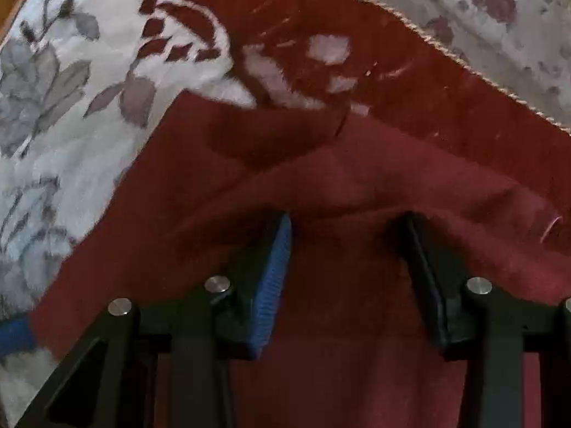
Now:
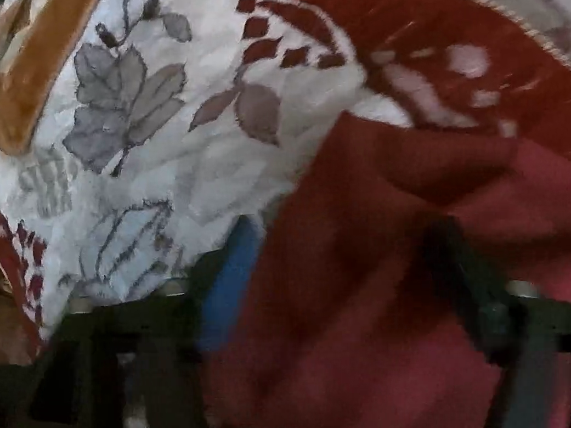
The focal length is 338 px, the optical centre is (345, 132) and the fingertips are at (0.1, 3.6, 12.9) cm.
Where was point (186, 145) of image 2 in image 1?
[78, 130]
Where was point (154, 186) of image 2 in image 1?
[49, 166]
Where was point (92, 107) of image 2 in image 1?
[12, 98]
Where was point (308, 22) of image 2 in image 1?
[196, 22]
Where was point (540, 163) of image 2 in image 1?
[372, 137]
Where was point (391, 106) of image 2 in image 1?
[238, 88]
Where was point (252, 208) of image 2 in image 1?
[111, 179]
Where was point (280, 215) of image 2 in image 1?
[120, 186]
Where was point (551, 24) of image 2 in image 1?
[430, 15]
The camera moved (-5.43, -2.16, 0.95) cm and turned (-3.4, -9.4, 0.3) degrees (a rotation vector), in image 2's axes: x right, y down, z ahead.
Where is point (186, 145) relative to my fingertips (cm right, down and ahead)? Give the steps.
Same point in image 1: (78, 130)
Lens distortion: large, but it mostly cancels out here
With the camera's turn undone = (78, 130) rotated by (3.4, 9.4, -0.3) degrees = (158, 112)
Shift in y = 112 - 145 = -33 px
Pixels from centre = 112 - 132 = -20 px
Depth = (focal length · move down - pixels from centre · move ahead) / shift = (338 · (-2.16) - (-20) · 0.95) / (-33) = (-730.08 - (-19)) / (-33) = -711.08 / (-33) = 21.5 cm
Right of the camera ≈ -11.0 cm
Down from the camera ≈ 0.9 cm
From the fingertips = (right, down, depth) - fingertips = (-11.0, 0.9, 21.5) - (0.1, 3.6, 12.9) = (-11.1, -2.7, 8.6) cm
Between the fingers? no
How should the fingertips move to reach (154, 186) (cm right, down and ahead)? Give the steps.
Same point in image 1: (49, 166)
Lens distortion: too large to triangulate
Estimated depth ≈ 19.2 cm
Right of the camera ≈ -12.4 cm
Down from the camera ≈ 3.5 cm
From the fingertips = (right, down, depth) - fingertips = (-12.4, 3.5, 19.2) - (0.1, 3.6, 12.9) = (-12.5, -0.1, 6.3) cm
Between the fingers? no
